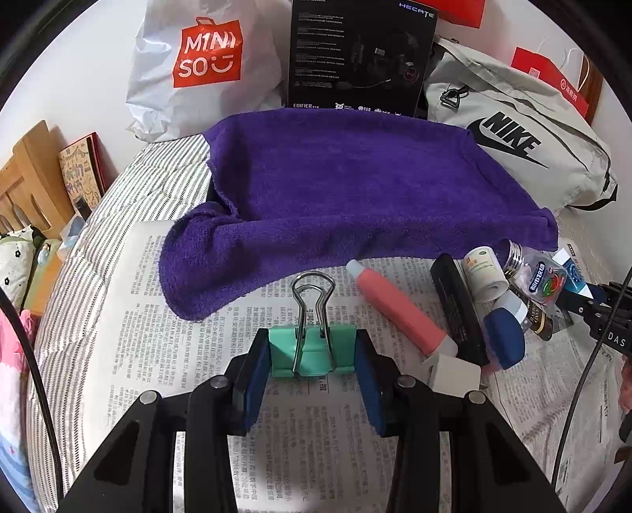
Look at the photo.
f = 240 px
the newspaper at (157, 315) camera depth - 0.125 m.
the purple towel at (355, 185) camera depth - 0.209 m.
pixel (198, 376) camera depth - 0.107 m.
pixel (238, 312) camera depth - 0.133 m.
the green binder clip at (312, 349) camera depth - 0.108 m.
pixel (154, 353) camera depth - 0.110 m.
